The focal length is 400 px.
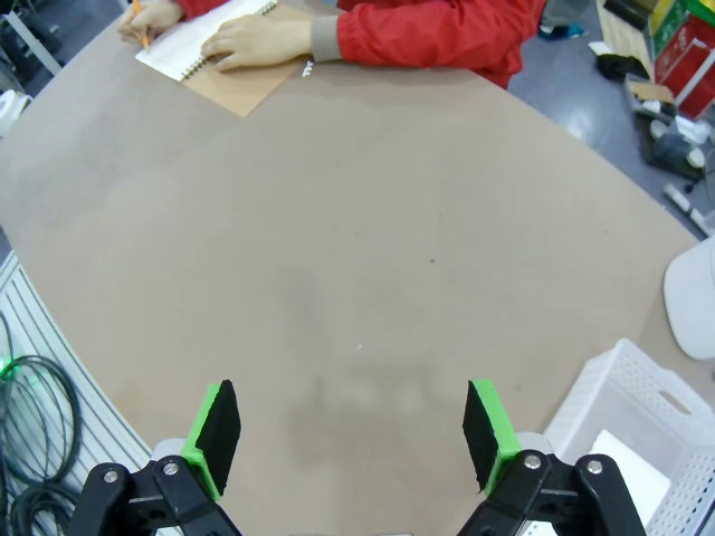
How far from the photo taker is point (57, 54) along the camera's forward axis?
1895 millimetres

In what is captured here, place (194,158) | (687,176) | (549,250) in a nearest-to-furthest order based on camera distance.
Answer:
(549,250) → (194,158) → (687,176)

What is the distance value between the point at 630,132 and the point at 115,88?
1900mm

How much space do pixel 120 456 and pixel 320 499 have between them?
0.354 meters

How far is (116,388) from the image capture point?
387 millimetres

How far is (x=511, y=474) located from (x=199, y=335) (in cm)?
37.2

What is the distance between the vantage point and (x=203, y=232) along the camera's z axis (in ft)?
1.415

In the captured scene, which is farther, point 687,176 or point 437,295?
point 687,176

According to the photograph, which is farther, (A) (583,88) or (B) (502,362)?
(A) (583,88)

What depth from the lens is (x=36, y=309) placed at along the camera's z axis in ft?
1.874

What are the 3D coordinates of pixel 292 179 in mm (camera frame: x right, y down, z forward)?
(-72, -111, 443)

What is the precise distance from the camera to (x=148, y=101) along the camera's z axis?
49.9 centimetres

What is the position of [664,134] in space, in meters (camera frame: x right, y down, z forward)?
(1.309, -0.612, 1.297)

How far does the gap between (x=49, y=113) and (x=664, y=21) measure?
273.5 centimetres

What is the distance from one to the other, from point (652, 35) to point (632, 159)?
1.101 m

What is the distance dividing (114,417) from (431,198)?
1.771ft

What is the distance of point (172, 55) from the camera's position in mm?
520

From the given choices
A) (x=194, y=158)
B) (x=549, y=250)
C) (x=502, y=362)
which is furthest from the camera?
(x=194, y=158)

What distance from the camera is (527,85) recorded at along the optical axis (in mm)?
1534

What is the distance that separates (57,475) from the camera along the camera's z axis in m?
0.482

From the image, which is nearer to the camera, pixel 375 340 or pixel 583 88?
pixel 375 340

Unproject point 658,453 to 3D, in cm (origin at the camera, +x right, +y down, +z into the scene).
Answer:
(33.3, 19.4, 32.9)

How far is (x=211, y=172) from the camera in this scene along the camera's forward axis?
45.3 cm
